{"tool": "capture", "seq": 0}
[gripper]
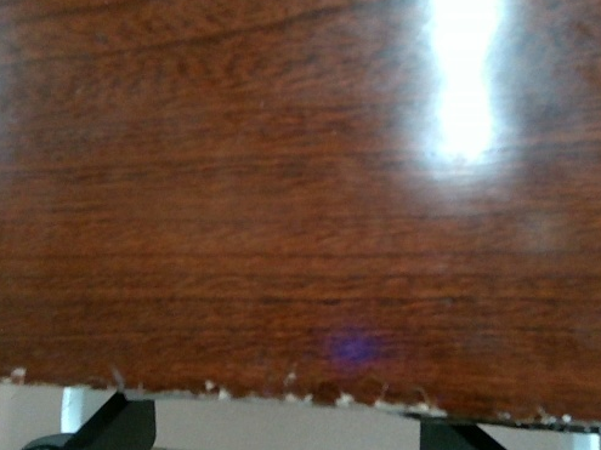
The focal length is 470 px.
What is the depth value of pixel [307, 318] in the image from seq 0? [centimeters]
around 9.3 cm
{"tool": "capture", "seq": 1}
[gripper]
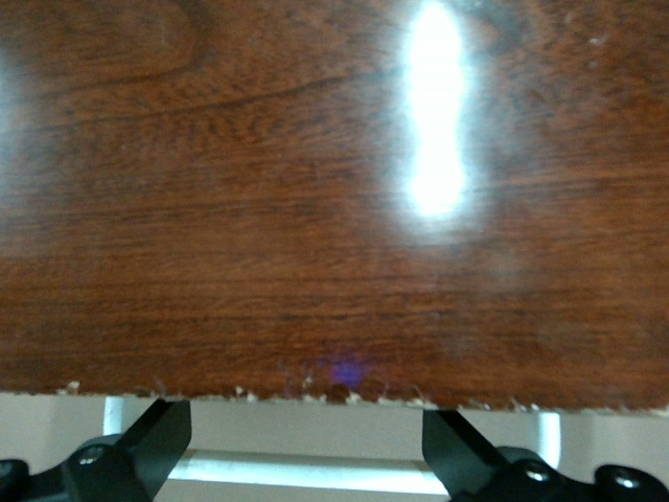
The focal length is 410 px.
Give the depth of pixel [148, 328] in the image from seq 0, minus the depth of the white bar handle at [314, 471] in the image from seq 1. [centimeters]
-4.7 cm
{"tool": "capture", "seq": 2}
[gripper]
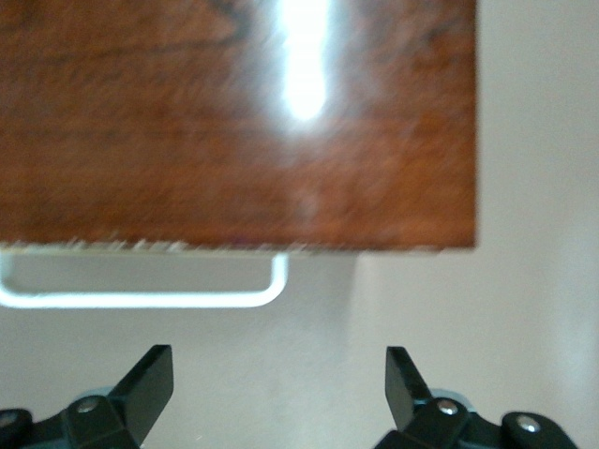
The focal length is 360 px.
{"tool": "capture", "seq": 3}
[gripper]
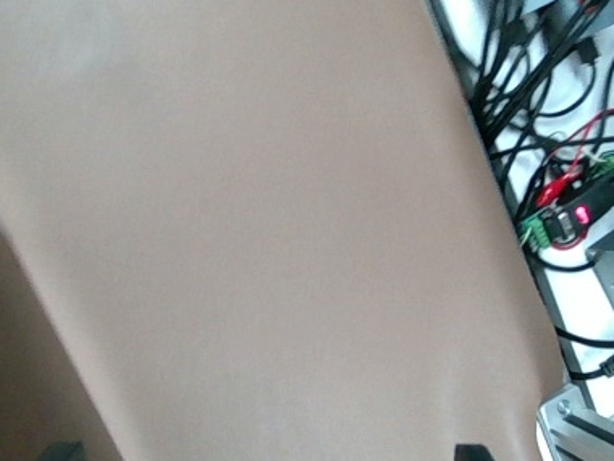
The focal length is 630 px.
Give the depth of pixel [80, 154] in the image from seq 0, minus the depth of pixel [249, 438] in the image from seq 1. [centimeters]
-18.4 cm
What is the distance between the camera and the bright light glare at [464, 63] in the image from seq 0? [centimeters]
around 9.8 cm
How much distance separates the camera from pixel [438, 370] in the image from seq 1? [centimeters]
around 9.2 cm
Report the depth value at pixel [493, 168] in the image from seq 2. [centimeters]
around 40.5 cm
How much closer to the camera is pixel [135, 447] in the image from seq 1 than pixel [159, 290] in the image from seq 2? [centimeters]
24.5 cm
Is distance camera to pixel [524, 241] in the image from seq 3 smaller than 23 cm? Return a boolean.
false
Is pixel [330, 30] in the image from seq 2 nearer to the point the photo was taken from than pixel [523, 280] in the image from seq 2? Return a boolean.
true
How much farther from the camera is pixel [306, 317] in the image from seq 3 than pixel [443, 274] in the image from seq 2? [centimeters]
7.9 cm
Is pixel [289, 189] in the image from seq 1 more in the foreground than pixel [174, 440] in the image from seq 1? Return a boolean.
true
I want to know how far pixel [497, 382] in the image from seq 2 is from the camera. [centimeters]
around 39.8 cm
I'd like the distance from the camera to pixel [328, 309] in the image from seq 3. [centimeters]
around 47.7 cm
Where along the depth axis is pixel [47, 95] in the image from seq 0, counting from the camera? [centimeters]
around 11.4 cm
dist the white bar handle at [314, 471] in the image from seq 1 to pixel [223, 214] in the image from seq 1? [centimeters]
around 9.9 cm
